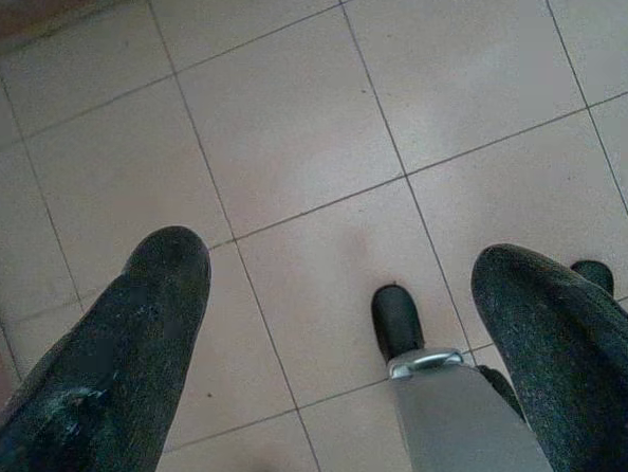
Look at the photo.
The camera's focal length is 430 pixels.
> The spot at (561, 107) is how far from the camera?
Close to 25.3 in.
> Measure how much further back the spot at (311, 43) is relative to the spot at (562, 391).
Roughly 23.9 in.
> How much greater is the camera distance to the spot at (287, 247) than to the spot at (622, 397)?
I'd say 24.9 in.
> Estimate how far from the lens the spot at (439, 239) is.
26.0 in from the camera.
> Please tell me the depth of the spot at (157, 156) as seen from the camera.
Roughly 28.0 in from the viewpoint.
